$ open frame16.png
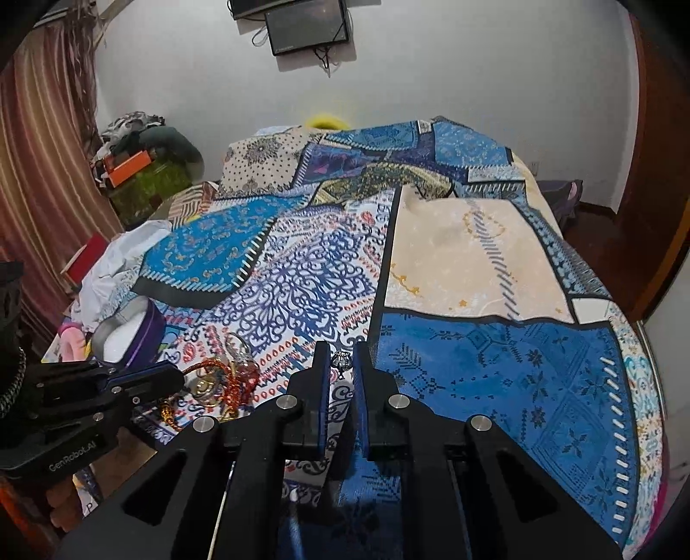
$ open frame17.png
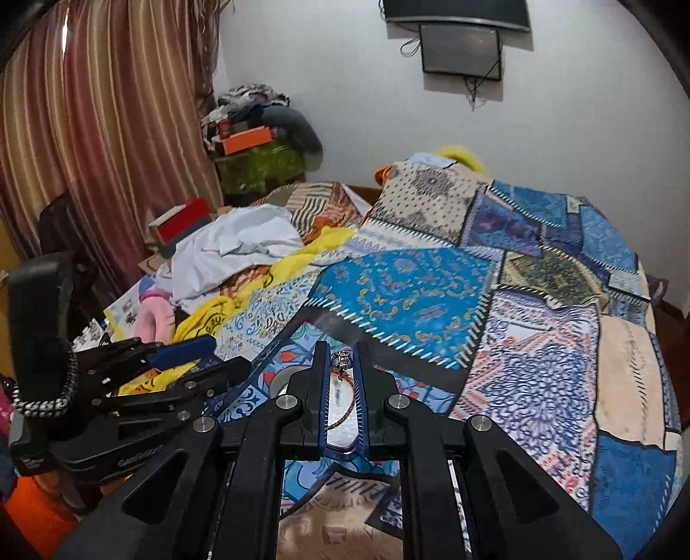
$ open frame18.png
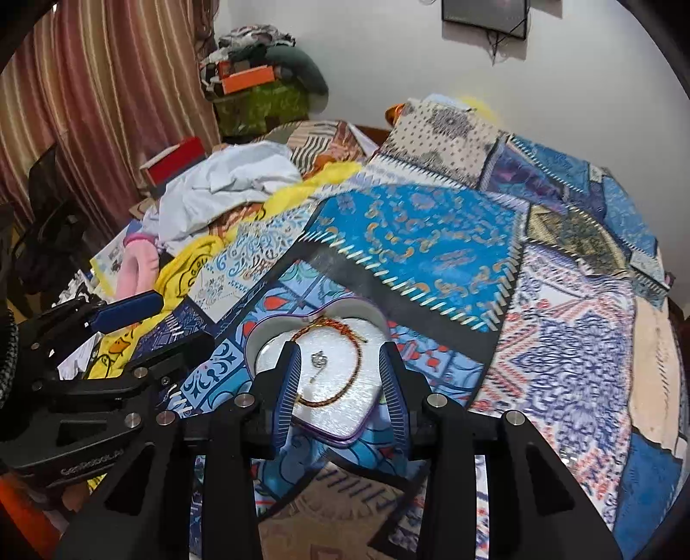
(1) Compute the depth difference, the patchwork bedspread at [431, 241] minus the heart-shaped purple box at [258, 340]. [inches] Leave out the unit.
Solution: 3.3
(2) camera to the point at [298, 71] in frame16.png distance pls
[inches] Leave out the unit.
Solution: 42.0
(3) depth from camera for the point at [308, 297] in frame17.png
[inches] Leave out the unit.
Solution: 14.2
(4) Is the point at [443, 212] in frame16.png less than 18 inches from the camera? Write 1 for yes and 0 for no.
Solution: 1
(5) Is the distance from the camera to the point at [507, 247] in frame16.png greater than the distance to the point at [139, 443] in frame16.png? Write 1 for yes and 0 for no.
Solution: 1
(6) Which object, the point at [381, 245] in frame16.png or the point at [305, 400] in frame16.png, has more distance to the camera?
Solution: point at [381, 245] in frame16.png
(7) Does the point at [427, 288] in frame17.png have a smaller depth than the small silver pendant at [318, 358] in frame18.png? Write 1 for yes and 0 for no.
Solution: 0
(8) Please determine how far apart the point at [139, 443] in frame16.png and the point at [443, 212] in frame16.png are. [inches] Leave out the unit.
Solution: 13.8
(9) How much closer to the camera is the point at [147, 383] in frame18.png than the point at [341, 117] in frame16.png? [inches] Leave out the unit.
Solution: 45.6
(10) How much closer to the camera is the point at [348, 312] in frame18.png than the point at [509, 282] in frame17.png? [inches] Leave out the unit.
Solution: 6.7
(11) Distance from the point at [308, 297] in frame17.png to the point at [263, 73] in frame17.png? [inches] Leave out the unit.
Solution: 74.9
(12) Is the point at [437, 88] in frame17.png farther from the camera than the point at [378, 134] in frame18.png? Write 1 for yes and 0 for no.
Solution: 1
